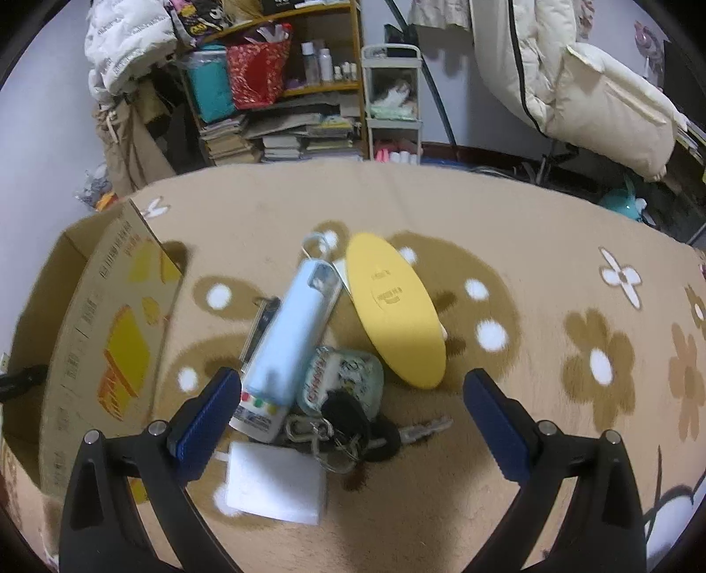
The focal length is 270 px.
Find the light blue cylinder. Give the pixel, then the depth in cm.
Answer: (289,335), 16.9 cm
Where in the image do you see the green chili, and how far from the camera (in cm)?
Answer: not in the image
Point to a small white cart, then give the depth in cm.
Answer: (392,101), 76.2 cm
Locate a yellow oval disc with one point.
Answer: (395,308)
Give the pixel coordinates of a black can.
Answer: not visible
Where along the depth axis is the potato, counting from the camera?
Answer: no potato in view
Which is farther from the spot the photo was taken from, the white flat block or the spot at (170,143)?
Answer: the spot at (170,143)
